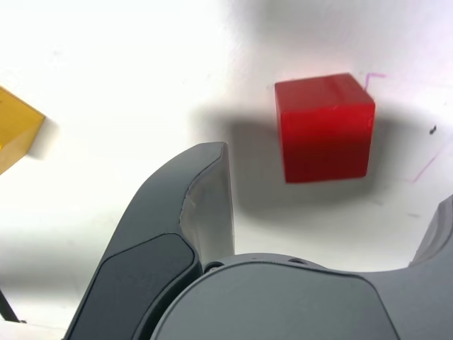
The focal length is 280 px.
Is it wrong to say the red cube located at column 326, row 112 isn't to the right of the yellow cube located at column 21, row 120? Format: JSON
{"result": "yes"}
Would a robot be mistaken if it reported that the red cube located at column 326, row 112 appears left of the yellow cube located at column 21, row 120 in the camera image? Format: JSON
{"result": "yes"}
